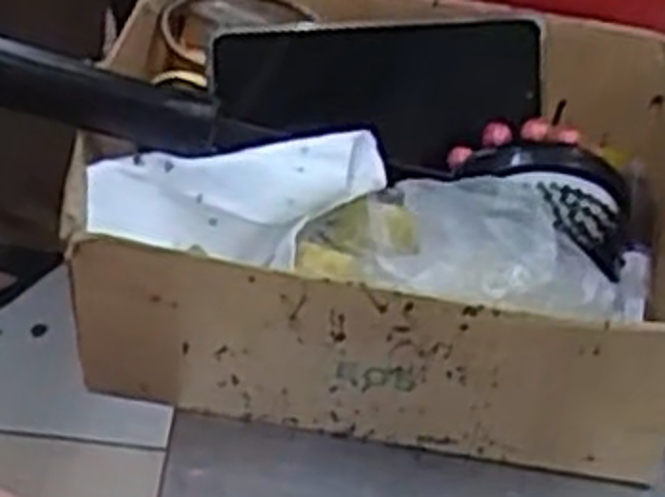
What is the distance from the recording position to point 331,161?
53.6 centimetres

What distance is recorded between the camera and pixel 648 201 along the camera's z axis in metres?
0.64

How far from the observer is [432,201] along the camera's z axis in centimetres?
50.5

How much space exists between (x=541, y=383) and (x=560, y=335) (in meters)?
0.03

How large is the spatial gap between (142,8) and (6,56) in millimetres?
114

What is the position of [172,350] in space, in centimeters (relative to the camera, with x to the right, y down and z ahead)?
(-6.8, 4.4, 52.9)

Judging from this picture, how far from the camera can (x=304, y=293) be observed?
1.601ft

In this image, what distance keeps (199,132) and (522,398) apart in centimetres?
17.6

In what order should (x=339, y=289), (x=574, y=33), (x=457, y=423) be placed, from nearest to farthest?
(x=339, y=289) < (x=457, y=423) < (x=574, y=33)

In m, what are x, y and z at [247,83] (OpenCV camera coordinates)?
(-0.042, -0.080, 0.620)

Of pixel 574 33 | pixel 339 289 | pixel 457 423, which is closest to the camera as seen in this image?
pixel 339 289

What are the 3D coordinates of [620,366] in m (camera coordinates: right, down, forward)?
(0.114, 0.047, 0.494)

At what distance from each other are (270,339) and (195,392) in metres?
0.06

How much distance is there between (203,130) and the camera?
0.54 meters

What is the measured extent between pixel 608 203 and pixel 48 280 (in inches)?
40.38

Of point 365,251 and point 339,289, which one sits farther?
point 365,251

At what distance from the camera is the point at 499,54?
2.020 ft

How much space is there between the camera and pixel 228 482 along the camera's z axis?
54.9 centimetres

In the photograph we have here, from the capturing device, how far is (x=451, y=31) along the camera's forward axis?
0.61 metres

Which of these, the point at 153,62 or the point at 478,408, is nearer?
the point at 478,408

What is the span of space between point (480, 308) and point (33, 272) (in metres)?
1.10

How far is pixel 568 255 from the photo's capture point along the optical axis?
19.33 inches

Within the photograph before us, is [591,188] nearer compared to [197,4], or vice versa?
[591,188]
